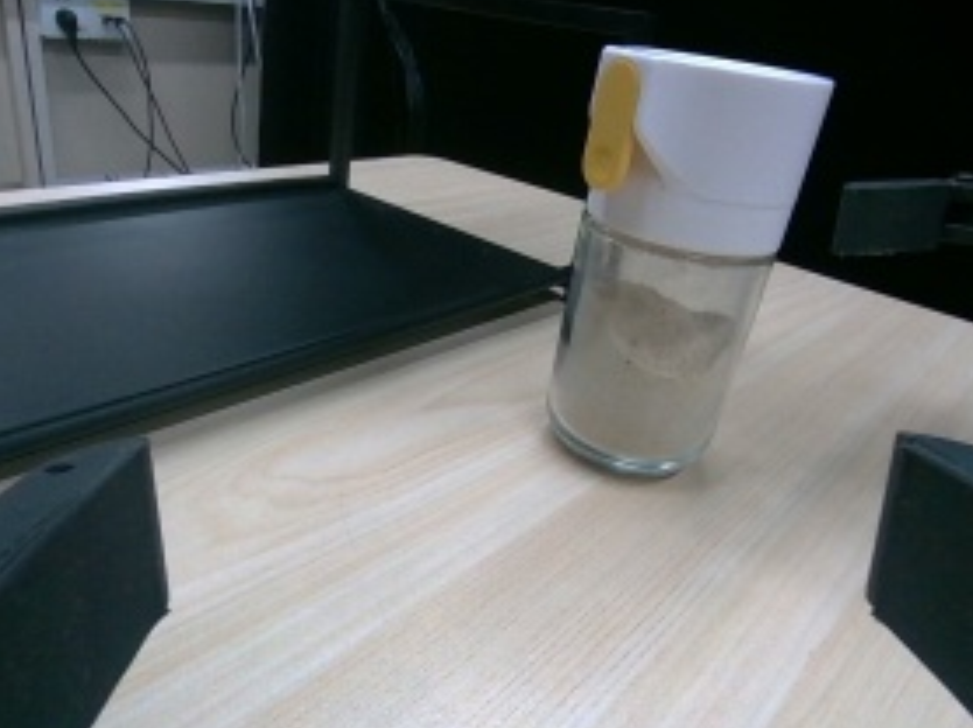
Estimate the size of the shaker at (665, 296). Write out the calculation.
Real size ~ 12.9 cm
Opposite edges: (626, 474), (718, 61)
Size in the image = sqrt((718 - 626)**2 + (474 - 61)**2) = 423 px
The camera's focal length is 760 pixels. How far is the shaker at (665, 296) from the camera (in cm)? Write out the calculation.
Distance = focal length * real size / size in the image = 760 * 12.9 / 423 = 23.2 cm
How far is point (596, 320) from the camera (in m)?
0.242
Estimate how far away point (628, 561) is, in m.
0.229
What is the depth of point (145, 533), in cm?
8.9
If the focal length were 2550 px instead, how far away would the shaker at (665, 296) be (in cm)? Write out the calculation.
Distance = focal length * real size / size in the image = 2550 * 12.9 / 423 = 77.8 cm
